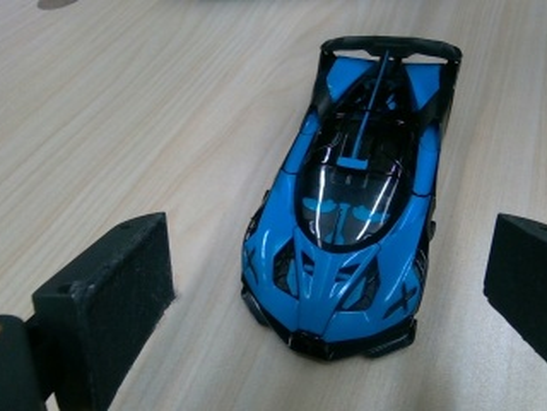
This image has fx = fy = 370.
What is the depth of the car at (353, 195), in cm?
14.8
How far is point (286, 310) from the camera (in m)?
0.133
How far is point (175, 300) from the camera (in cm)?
15.6
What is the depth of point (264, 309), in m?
0.137
